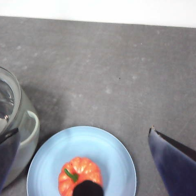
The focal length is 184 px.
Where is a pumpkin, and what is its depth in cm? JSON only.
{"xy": [80, 174], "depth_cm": 30.9}
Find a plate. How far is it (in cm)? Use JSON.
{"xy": [114, 155], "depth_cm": 37.6}
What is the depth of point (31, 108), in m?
0.351
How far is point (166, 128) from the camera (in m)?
0.411
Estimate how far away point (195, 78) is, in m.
0.493
